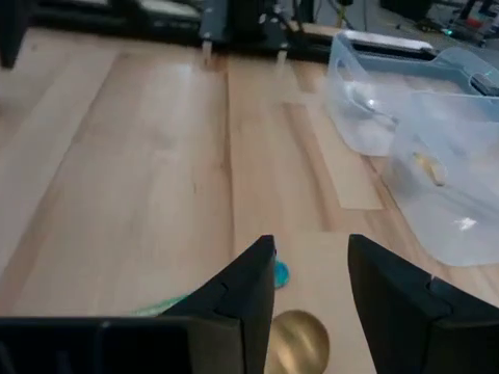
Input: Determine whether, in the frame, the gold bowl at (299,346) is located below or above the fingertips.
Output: below
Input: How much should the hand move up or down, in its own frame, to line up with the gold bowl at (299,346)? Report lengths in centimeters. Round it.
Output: down 9 cm
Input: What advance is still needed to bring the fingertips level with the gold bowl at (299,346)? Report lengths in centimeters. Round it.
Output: ~5 cm
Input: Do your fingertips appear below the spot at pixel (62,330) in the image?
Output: no
